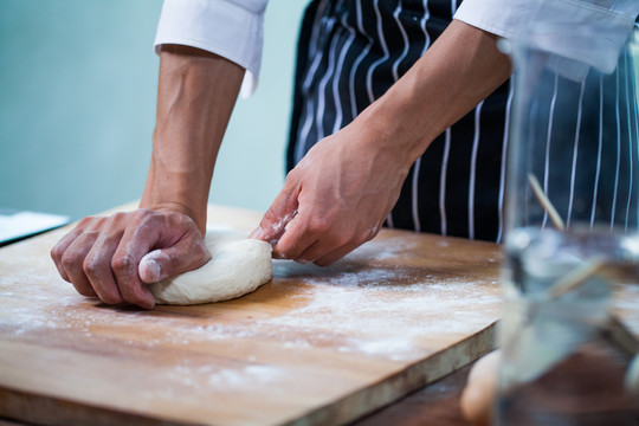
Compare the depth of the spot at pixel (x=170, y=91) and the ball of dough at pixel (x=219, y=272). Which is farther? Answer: the spot at pixel (x=170, y=91)
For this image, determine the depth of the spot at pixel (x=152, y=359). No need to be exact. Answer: 772 millimeters
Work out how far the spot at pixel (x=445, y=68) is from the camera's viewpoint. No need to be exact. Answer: 946 millimeters
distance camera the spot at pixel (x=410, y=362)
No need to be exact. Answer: 761 millimeters
